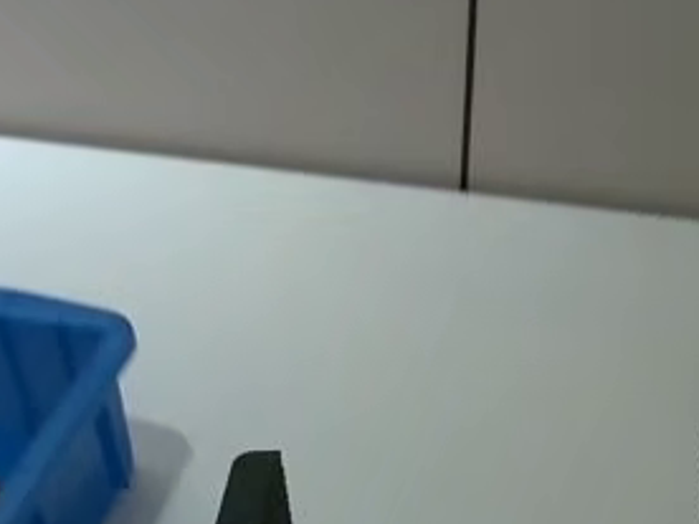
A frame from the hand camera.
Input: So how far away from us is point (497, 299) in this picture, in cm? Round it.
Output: Looks like 48cm.
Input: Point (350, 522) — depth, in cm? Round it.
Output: Roughly 39cm from the viewpoint.
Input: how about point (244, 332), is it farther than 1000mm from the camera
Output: no
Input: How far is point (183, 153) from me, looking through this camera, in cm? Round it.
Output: Close to 58cm.
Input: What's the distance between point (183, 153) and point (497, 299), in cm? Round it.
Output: ~21cm
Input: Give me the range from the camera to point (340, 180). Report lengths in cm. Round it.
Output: 56cm, roughly.
